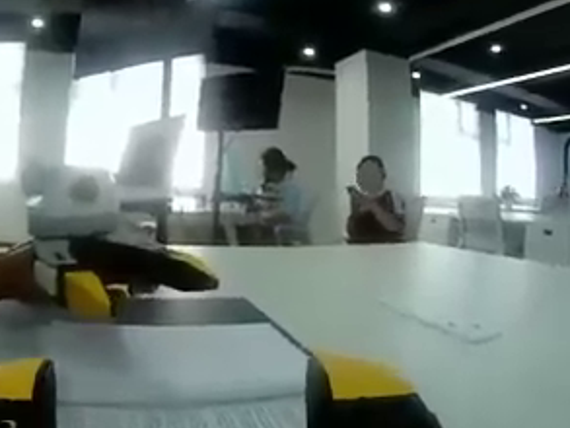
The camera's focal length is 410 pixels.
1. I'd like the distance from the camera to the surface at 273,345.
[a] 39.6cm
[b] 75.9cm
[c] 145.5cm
a
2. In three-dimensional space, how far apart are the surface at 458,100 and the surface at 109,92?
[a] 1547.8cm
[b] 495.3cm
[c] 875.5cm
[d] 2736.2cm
b
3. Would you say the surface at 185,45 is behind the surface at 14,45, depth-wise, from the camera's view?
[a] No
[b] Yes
a
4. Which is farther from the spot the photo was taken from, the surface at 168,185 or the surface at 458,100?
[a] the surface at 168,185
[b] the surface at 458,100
b
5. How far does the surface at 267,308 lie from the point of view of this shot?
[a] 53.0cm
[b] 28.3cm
a
